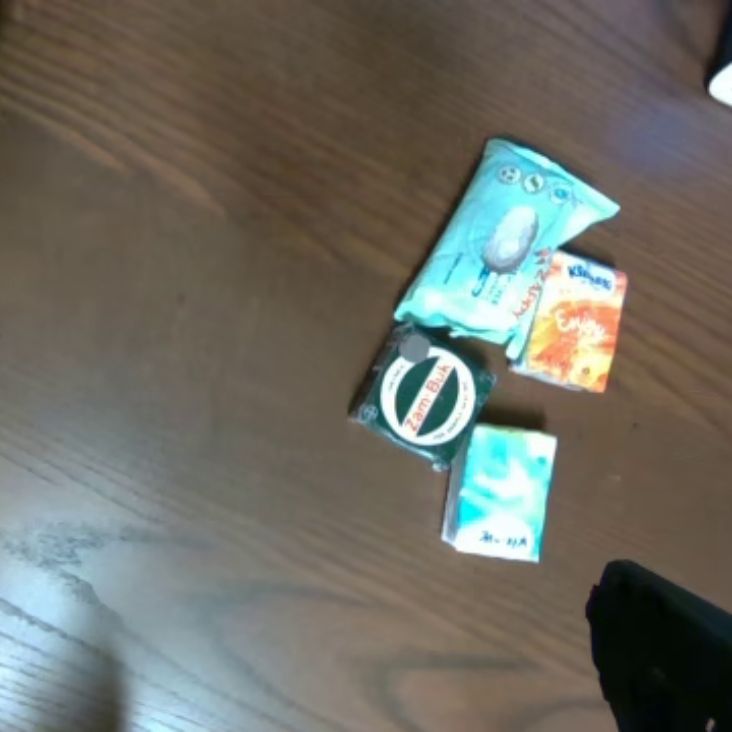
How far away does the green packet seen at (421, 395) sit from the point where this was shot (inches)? 14.9 in.
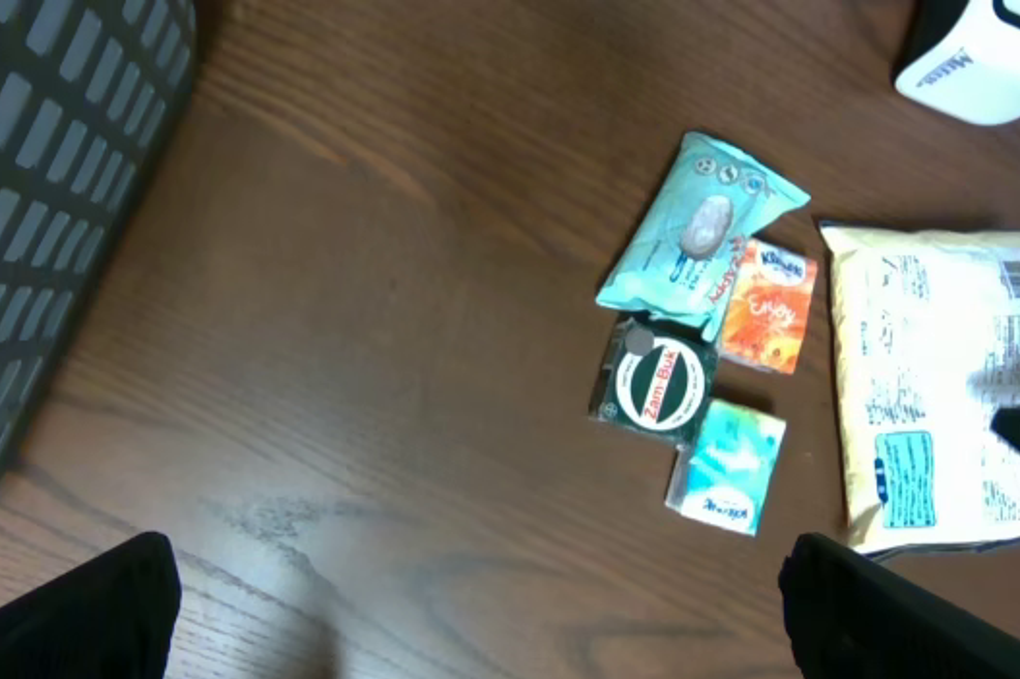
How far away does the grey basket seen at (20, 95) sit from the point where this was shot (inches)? 8.2 in.
